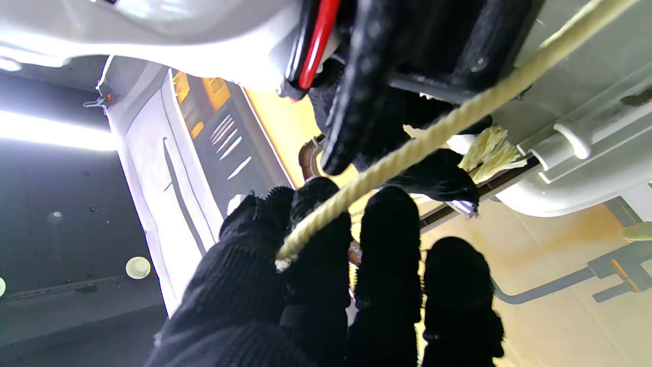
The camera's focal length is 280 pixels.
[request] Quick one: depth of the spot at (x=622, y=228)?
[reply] about 0.298 m
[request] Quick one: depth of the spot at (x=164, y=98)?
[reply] about 0.749 m
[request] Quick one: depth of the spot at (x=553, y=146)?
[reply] about 0.161 m
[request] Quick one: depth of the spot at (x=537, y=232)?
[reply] about 0.339 m
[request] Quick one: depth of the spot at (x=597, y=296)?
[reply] about 0.308 m
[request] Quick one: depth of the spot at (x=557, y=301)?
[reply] about 0.327 m
